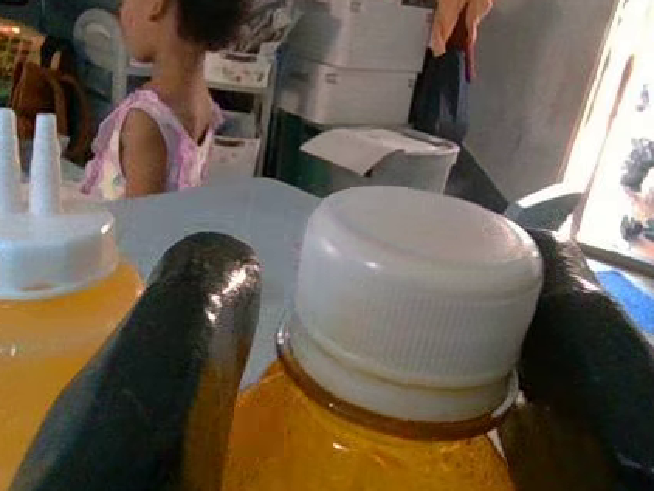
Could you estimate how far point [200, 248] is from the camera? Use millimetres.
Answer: About 86mm.
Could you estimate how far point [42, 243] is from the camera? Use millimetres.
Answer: About 139mm.
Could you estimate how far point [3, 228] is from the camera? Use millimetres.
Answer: About 141mm.
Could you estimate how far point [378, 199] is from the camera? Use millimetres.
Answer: About 85mm.
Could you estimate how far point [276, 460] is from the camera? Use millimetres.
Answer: About 80mm.
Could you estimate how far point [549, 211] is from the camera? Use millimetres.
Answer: About 1165mm.
